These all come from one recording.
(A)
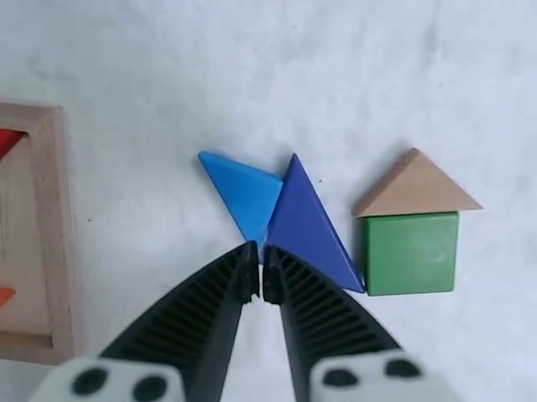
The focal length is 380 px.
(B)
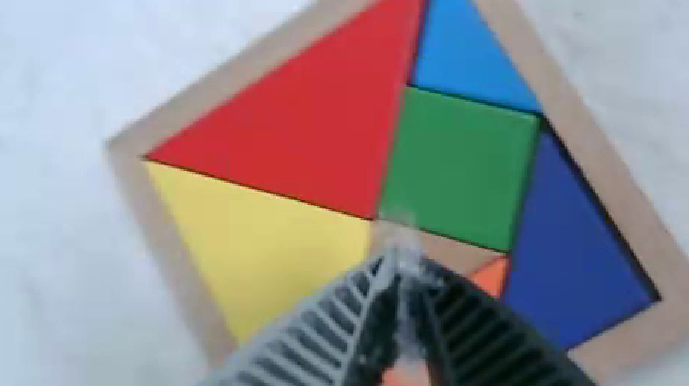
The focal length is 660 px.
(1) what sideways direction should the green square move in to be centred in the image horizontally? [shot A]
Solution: left
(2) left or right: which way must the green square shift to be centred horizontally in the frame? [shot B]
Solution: left
